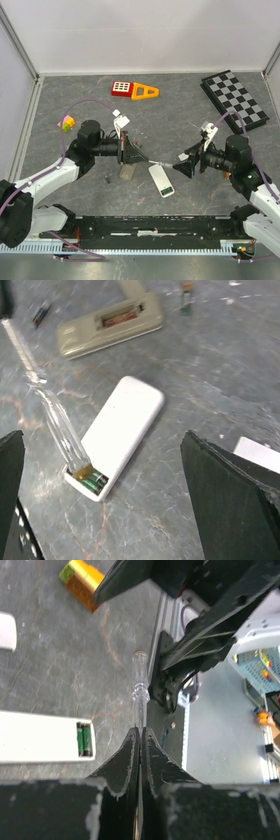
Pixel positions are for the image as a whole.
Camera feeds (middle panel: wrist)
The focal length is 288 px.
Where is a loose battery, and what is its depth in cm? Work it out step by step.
Pixel: (40, 313)
Edges: (33, 324), (48, 302)
Span in the image = √((48 − 33)² + (324 − 302)²) = 27 px
Physical span ≈ 3.9 cm
Depth = focal length × physical span / span in the image = 288 × 3.9 / 27 = 41.6 cm
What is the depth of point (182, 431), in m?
0.301
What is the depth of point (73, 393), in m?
0.352
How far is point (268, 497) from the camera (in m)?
0.070
